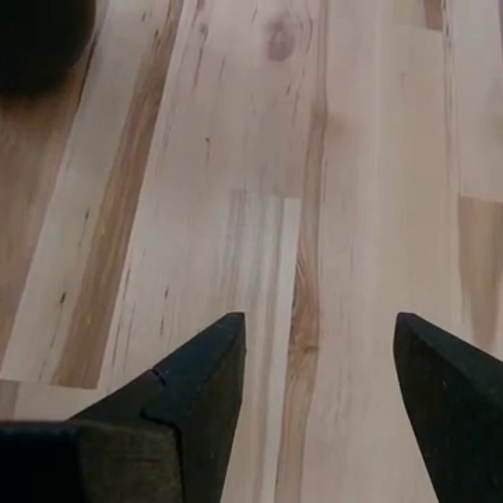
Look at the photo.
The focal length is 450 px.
The fingertips would draw even with the dark mug after a forward move of 13.4cm.
Seen from the wrist camera, the dark mug is offset from the fingertips by 14.2cm left.
As shown by the wrist cam, the gripper reaches the dark mug in aim by moving up.
